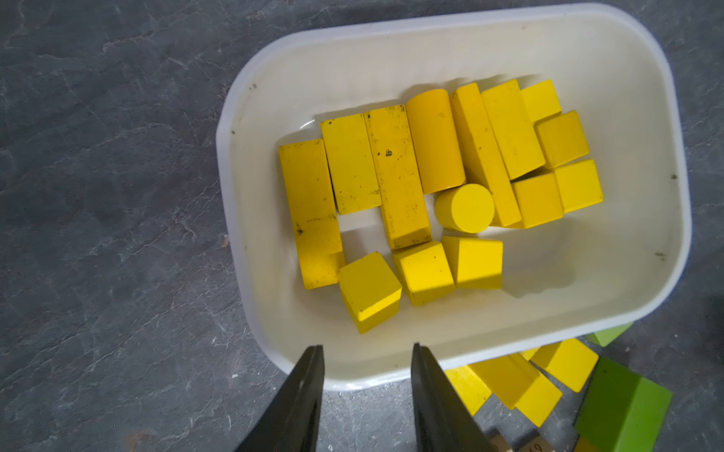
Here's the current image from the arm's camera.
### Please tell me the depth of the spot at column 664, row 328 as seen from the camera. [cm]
21.2

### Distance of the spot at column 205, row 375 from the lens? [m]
0.175

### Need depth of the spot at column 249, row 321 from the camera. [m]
0.116

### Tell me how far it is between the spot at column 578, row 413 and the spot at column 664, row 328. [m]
0.100

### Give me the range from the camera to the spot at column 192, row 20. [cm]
17.6

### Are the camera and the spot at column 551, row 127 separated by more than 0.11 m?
Yes

